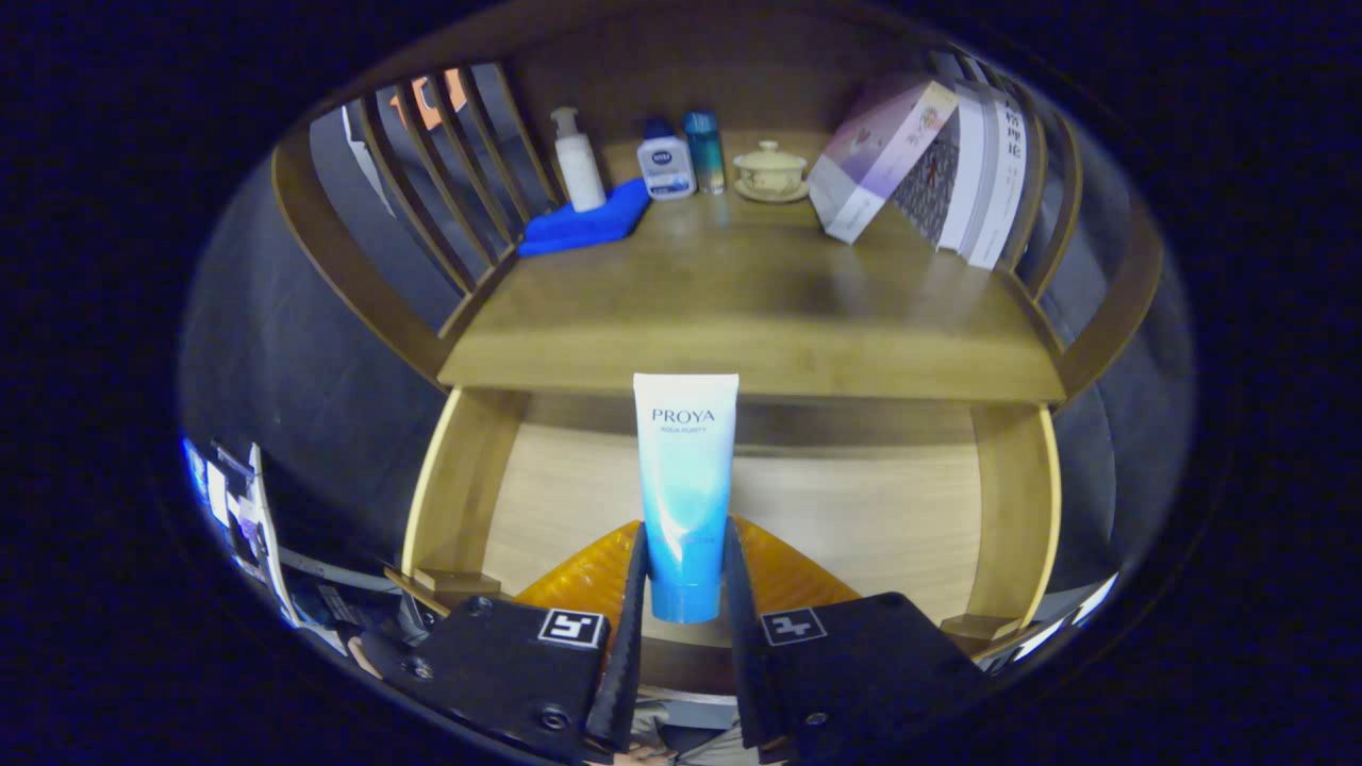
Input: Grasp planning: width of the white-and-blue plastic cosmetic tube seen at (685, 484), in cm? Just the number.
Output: 3.3
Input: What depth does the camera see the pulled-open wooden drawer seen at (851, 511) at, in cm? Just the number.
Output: 24.7
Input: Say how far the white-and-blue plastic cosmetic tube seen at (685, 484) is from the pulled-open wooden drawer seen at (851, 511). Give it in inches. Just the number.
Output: 8.0
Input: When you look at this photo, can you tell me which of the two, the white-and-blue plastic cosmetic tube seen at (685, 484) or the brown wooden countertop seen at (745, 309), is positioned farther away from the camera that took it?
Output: brown wooden countertop
